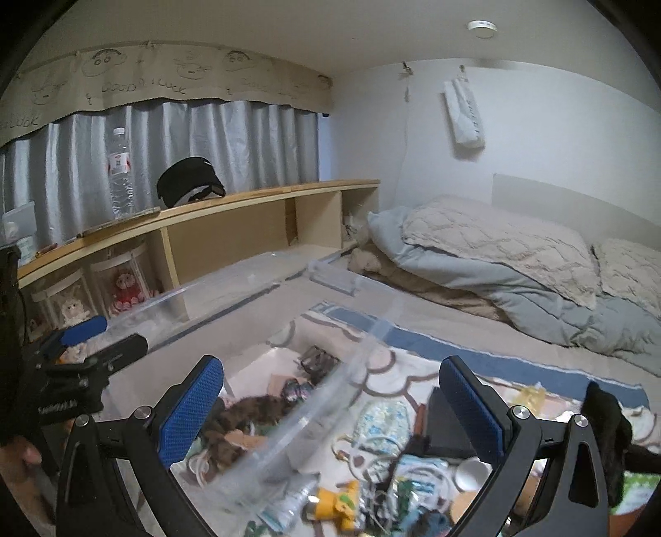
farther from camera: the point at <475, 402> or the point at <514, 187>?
point at <514, 187>
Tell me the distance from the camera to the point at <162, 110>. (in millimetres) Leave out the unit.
556
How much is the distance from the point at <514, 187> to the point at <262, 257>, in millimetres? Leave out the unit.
1025
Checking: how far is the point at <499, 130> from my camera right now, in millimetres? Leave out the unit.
751
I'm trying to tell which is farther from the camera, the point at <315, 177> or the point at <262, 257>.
point at <315, 177>
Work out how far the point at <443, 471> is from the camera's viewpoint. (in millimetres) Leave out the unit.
231
